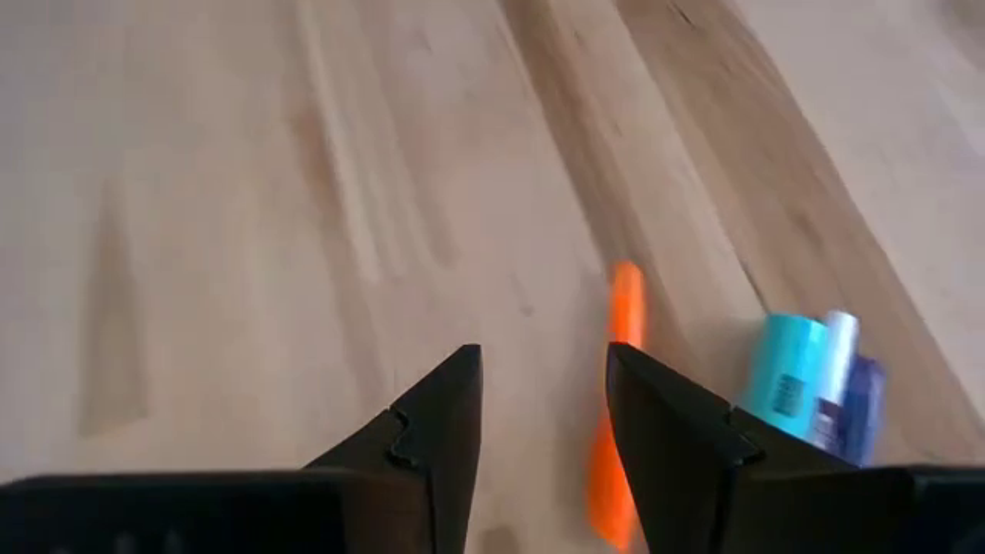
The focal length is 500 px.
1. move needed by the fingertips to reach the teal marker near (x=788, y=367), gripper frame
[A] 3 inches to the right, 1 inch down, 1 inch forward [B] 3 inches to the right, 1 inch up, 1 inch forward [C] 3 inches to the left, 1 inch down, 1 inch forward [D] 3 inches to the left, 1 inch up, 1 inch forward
A
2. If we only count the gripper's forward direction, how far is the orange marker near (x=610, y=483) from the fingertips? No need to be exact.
1 inch
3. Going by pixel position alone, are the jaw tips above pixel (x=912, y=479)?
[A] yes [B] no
A
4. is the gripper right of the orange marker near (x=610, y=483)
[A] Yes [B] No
B
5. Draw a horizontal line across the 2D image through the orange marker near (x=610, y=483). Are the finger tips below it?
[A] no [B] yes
A
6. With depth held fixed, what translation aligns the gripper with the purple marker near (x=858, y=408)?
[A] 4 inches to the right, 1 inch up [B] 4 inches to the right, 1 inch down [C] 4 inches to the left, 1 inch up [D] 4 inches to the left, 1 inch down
B
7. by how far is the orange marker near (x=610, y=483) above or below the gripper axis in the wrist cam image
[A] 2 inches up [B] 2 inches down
B
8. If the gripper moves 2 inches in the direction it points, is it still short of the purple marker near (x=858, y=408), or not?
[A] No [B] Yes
A
